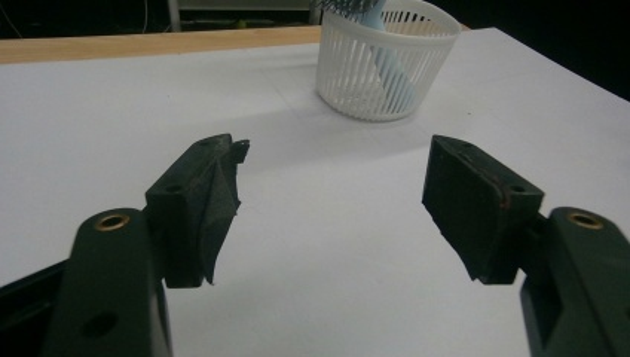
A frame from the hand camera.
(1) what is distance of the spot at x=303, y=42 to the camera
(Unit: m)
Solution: 0.494 m
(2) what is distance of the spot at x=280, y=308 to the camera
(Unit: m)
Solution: 0.192 m
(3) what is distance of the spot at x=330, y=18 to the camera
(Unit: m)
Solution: 0.288 m
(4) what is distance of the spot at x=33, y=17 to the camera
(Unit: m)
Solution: 1.405 m
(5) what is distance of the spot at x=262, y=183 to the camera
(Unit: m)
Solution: 0.257 m
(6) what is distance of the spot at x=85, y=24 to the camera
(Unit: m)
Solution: 1.378 m
